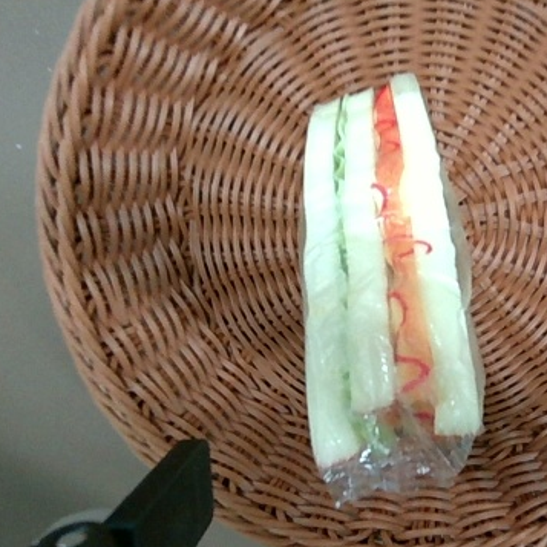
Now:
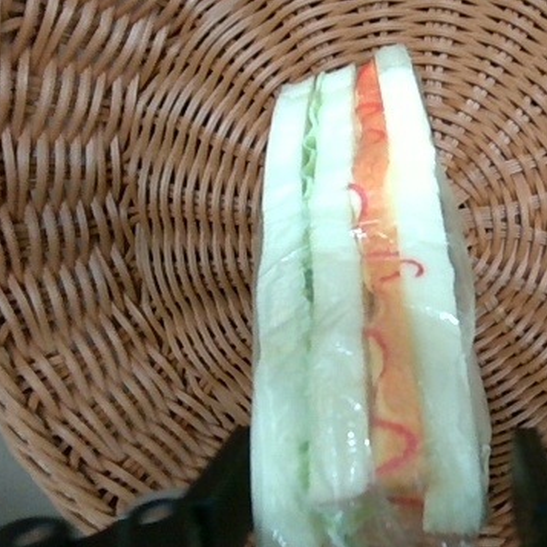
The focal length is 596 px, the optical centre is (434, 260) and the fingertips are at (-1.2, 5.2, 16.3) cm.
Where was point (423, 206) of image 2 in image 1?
[431, 201]
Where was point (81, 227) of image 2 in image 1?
[148, 222]
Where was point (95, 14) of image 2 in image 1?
[164, 50]
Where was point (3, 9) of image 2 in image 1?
[99, 50]
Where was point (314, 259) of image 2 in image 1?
[347, 241]
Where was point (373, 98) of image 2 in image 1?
[389, 116]
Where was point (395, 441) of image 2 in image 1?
[412, 369]
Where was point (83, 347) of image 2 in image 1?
[150, 320]
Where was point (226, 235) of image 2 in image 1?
[265, 228]
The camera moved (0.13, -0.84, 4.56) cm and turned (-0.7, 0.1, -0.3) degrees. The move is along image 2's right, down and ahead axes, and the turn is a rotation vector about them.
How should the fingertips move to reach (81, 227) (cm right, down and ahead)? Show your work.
Same point in image 1: (148, 222)
Lens distortion: small
Without the rotation = (148, 222) rotated by (0.7, -0.1, 0.3) degrees = (147, 213)
Disparity in x = 147 - 81 = 66 px
Pixels from centre = 147 - 434 = -287 px
Depth = (focal length × move right - pixels from centre × move ahead) / disparity = (596 × 0.13 - (-287) × 4.56) / 66 = (77.48 - (-1308.72)) / 66 = 1386.2 / 66 = 21.0 cm
Right of the camera = (x - centre x) × depth / focal length = (81 - 434) × 21.0 / 596 = -12.4 cm
Down from the camera = (y - centre y) × depth / focal length = (227 - 260) × 21.0 / 596 = -1.2 cm
From the fingertips = (right, down, depth) - fingertips = (-12.4, -1.2, 21.0) - (-1.2, 5.2, 16.3) = (-11.2, -6.4, 4.7) cm
Is that point where the fingertips would close? no
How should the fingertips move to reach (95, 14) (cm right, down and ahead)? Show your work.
Same point in image 1: (164, 50)
Lens distortion: small
Without the rotation = (164, 50) rotated by (0.7, -0.1, 0.3) degrees = (163, 40)
Disparity in x = 163 - 95 = 68 px
Pixels from centre = 163 - 434 = -271 px
Depth = (focal length × move right - pixels from centre × move ahead) / disparity = (596 × 0.13 - (-271) × 4.56) / 68 = (77.48 - (-1235.76)) / 68 = 1313.24 / 68 = 19.3 cm
Right of the camera = (x - centre x) × depth / focal length = (95 - 434) × 19.3 / 596 = -11.0 cm
Down from the camera = (y - centre y) × depth / focal length = (14 - 260) × 19.3 / 596 = -8.0 cm
From the fingertips = (right, down, depth) - fingertips = (-11.0, -8.0, 19.3) - (-1.2, 5.2, 16.3) = (-9.8, -13.2, 3.0) cm
Is that point where the fingertips would close? no
